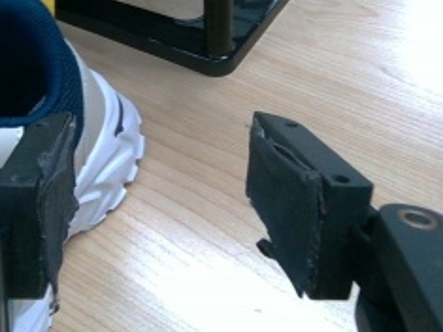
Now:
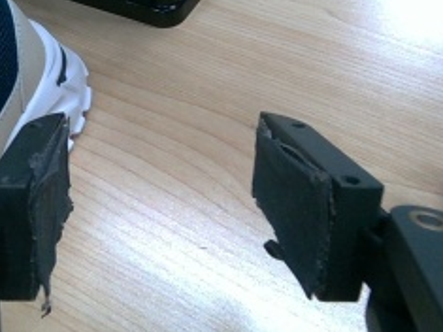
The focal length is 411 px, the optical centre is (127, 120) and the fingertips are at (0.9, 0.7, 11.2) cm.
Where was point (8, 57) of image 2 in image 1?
[77, 114]
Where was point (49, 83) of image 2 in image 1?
[108, 135]
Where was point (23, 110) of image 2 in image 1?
[85, 162]
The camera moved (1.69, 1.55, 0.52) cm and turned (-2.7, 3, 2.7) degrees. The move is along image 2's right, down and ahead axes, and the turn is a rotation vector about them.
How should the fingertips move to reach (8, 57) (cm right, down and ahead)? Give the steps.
In image 1: (77, 114)
Lens distortion: small
Without the rotation = (77, 114) rotated by (2.7, -3, -2.7) degrees = (54, 97)
Disparity in x = 54 − 8 = 46 px
Pixels from centre = 54 − 127 = -73 px
Depth = (focal length × move right − pixels from centre × move ahead) / disparity = (411 × 1.69 − (-73) × 0.52) / 46 = (694.59 − (-37.96)) / 46 = 732.55 / 46 = 15.9 cm
Right of the camera = (x − centre x) × depth / focal length = (8 − 127) × 15.9 / 411 = -4.6 cm
Down from the camera = (y − centre y) × depth / focal length = (57 − 120) × 15.9 / 411 = -2.4 cm
From the fingertips = (right, down, depth) − fingertips = (-4.6, -2.4, 15.9) − (0.9, 0.7, 11.2) = (-5.5, -3.1, 4.7) cm
Between the fingers? no
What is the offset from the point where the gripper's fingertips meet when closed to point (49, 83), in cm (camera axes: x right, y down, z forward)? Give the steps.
In image 1: (108, 135)
Lens distortion: small
Without the rotation = (108, 135) rotated by (2.7, -3, -2.7) degrees = (87, 117)
Disparity in x = 87 − 49 = 38 px
Pixels from centre = 87 − 127 = -40 px
Depth = (focal length × move right − pixels from centre × move ahead) / disparity = (411 × 1.69 − (-40) × 0.52) / 38 = (694.59 − (-20.8)) / 38 = 715.39 / 38 = 18.8 cm
Right of the camera = (x − centre x) × depth / focal length = (49 − 127) × 18.8 / 411 = -3.6 cm
Down from the camera = (y − centre y) × depth / focal length = (83 − 120) × 18.8 / 411 = -1.7 cm
From the fingertips = (right, down, depth) − fingertips = (-3.6, -1.7, 18.8) − (0.9, 0.7, 11.2) = (-4.5, -2.4, 7.6) cm
Between the fingers? no
